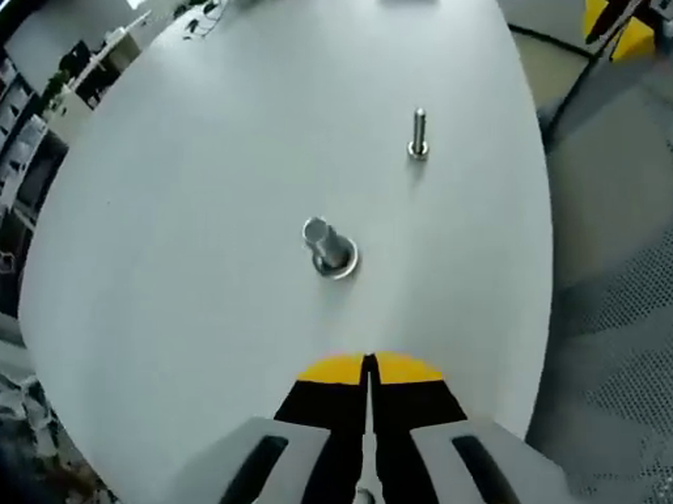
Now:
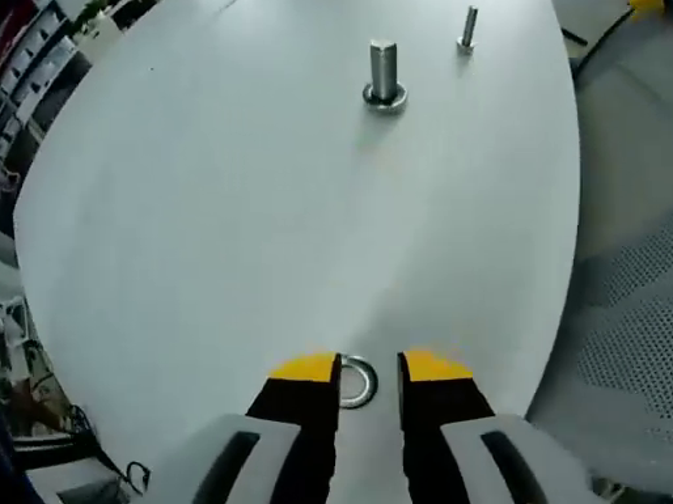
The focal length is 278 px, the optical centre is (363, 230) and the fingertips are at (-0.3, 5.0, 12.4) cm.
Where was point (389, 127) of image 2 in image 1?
[347, 289]
